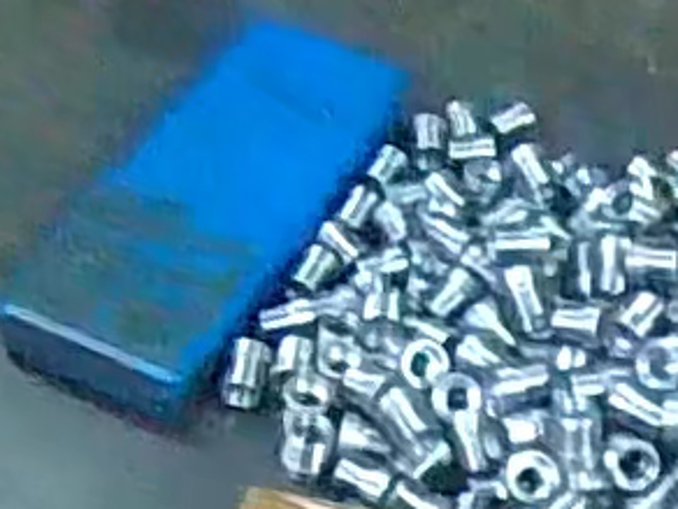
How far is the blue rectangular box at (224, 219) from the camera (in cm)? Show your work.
Endpoints: (320, 36), (67, 387)
Real span: about 19.7 cm
Span in pixels = sqrt((320 - 67)^2 + (387 - 36)^2) = 433 px
Focal length: about 1390 px
Depth = focal length * real span / span in pixels = 1390 * 19.7 / 433 = 63.2 cm
